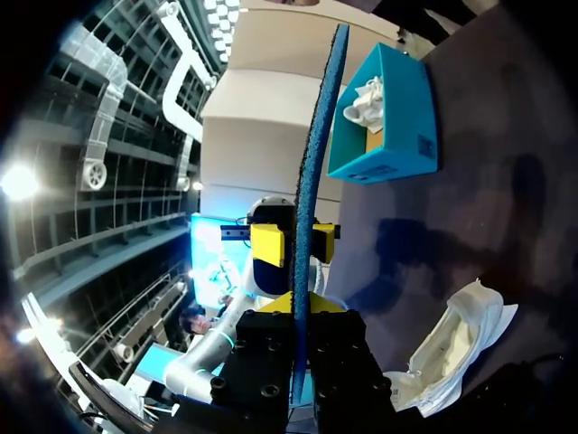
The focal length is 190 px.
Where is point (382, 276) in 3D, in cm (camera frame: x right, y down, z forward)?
(21.8, 14.5, 46.8)

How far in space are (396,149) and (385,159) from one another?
0.166ft

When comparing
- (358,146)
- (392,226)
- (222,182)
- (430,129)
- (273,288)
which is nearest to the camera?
(273,288)

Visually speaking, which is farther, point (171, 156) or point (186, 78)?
point (171, 156)

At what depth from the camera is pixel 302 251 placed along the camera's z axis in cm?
8.0

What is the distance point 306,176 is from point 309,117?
1682 millimetres

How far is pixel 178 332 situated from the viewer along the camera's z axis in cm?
480.9

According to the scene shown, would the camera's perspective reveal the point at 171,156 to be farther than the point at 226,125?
Yes

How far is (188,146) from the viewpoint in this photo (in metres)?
4.92

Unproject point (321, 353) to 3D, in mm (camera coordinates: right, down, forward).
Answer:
(8, 53, 64)

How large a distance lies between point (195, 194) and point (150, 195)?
71.54 inches

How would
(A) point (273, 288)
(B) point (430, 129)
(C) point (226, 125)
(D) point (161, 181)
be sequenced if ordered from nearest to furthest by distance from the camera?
(A) point (273, 288) < (B) point (430, 129) < (C) point (226, 125) < (D) point (161, 181)

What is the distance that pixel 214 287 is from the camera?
174.6cm

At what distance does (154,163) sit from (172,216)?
80.03 inches

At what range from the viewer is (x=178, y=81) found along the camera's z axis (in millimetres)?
2932

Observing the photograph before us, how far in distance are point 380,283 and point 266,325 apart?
0.48 metres

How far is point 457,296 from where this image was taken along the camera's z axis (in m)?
0.14

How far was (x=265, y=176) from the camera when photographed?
177.5 centimetres

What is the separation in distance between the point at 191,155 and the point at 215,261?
217.76 inches

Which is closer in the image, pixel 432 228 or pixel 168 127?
pixel 432 228

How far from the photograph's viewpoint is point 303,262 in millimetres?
81

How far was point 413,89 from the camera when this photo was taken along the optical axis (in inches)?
10.92

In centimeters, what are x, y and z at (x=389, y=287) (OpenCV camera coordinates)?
(22.2, 16.3, 42.5)
